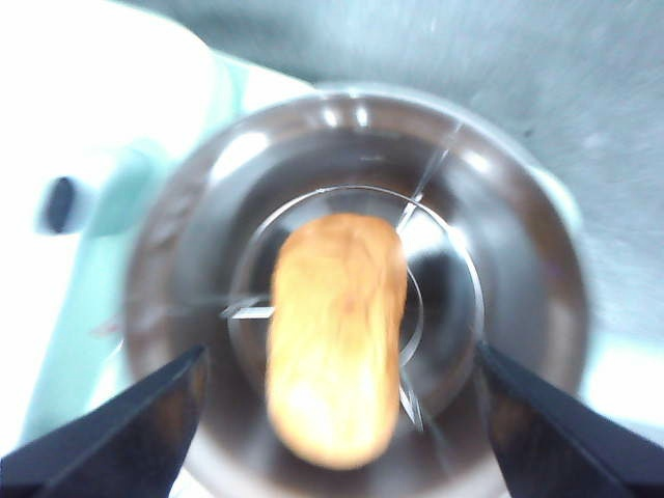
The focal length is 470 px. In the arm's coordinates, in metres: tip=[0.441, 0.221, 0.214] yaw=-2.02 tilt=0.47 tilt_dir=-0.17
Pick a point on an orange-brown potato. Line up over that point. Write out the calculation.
Orange-brown potato: at (335, 337)
Spot straight below the gripper: (357, 342)
Gap right in the image ≈ -0.008 m
Gap up in the image ≈ 0.002 m
Image right, in the arm's axes = (cos(yaw), sin(yaw)) = (cos(-2.02), sin(-2.02)) = (-0.434, -0.901)
Image up, in the arm's axes = (-sin(yaw), cos(yaw)) = (0.901, -0.434)
Move = gap right * image right + gap up * image up = -0.008 * (-0.434, -0.901) + 0.002 * (0.901, -0.434) = (0.005, 0.006) m
Target = tip + move = (0.441, 0.221) + (0.005, 0.006) = (0.446, 0.227) m
Length of the move = sqrt(0.005^2 + 0.006^2) = 0.008 m
Lined up already (within 0.02 m)? 0.008 < 0.02, so yes
